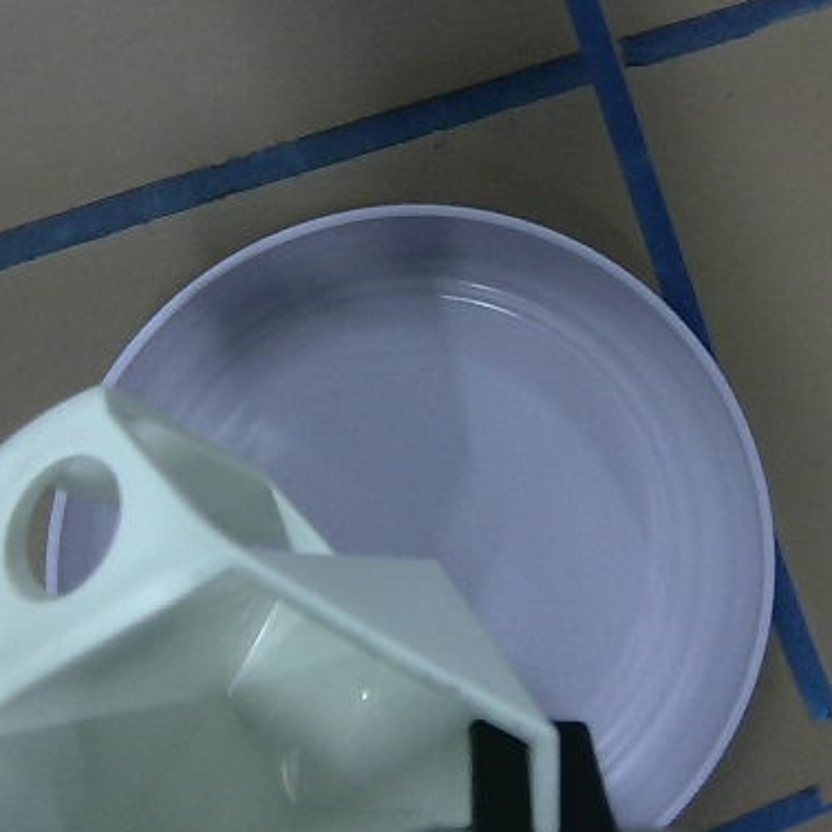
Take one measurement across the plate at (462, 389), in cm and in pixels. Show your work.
True span ≈ 18.1 cm
Edges: (266, 239), (760, 663)
Span in the image = √((760 − 266)² + (663 − 239)²) = 651 px
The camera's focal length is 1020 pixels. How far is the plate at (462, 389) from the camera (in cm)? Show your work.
Distance from the camera = focal length × true span ÷ span in the image = 1020 × 18.1 ÷ 651 = 28.4 cm
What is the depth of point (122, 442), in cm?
18.0
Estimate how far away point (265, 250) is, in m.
0.27
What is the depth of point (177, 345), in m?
0.27
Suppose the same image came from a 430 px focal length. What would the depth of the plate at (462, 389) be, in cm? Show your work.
Distance from the camera = focal length × true span ÷ span in the image = 430 × 18.1 ÷ 651 = 12.0 cm
